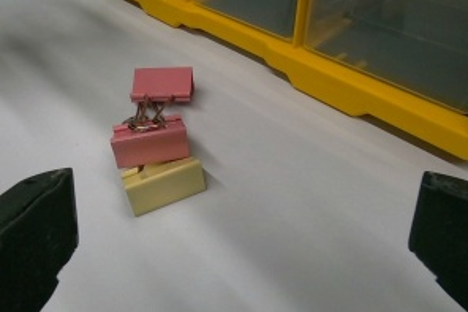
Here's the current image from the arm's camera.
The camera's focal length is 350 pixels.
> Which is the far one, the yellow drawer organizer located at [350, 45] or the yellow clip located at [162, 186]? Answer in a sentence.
Of the yellow drawer organizer located at [350, 45] and the yellow clip located at [162, 186], the camera is farther from the yellow drawer organizer.
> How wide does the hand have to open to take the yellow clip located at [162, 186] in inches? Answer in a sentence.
Edge to edge, the yellow clip located at [162, 186] spans 0.9 inches.
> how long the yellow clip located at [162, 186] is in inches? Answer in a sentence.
Physically, the yellow clip located at [162, 186] is about 1.6 inches in length.
